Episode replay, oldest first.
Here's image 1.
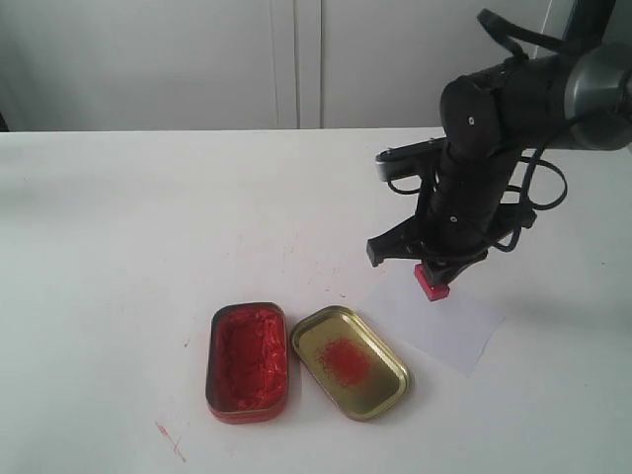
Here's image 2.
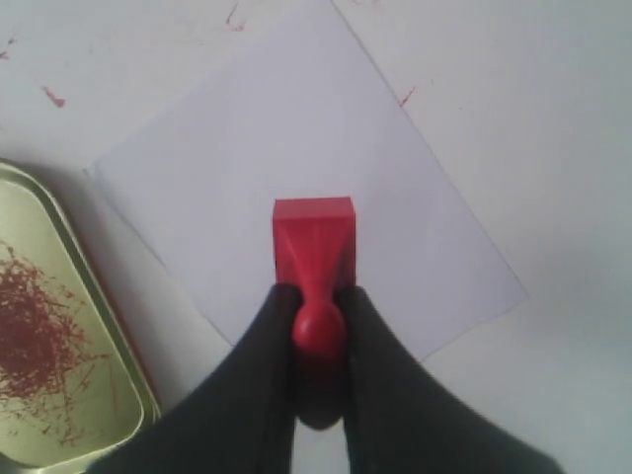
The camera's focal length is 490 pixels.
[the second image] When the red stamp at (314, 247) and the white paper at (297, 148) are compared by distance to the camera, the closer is the red stamp.
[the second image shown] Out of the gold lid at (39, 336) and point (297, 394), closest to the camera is point (297, 394).
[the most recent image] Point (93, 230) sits 17.9 cm from the camera.
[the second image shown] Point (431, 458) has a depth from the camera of 5.8 cm.
